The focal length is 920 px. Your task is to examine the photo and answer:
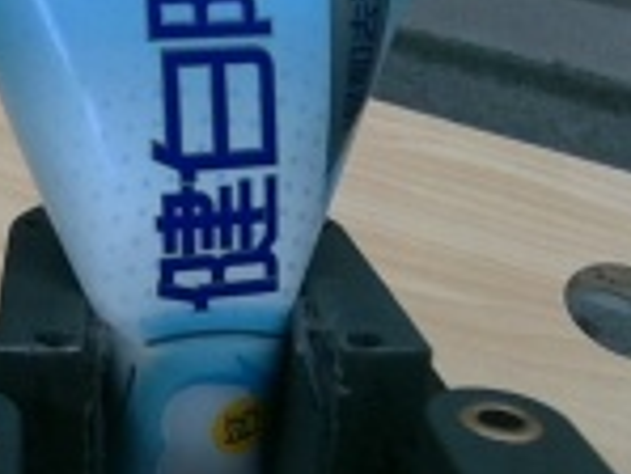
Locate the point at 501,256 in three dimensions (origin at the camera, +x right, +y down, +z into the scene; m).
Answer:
(0.076, 0.008, 0.425)

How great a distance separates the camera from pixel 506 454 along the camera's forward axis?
72 millimetres

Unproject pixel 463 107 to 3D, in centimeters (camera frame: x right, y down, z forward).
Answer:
(21.3, -19.6, 148.1)

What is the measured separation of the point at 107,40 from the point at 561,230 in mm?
389

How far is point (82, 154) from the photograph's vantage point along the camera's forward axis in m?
0.074

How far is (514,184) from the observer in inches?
17.98

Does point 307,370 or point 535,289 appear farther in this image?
point 535,289

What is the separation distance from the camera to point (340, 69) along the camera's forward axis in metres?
0.078

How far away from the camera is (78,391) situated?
73 mm

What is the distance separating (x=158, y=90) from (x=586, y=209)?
15.77 inches

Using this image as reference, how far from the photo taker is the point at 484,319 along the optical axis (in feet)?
1.311

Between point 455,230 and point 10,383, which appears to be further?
point 455,230

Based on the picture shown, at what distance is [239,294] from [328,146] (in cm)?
1.5

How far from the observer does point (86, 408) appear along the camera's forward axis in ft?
0.243

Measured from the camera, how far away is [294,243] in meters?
0.081

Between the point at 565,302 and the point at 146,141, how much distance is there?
1.176ft

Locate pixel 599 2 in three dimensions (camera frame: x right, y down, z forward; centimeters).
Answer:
(45.9, -39.6, 169.0)

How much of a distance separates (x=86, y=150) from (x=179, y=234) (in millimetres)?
11

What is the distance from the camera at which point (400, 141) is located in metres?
0.466

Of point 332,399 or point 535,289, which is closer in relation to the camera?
point 332,399

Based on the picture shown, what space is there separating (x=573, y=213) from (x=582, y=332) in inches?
2.60
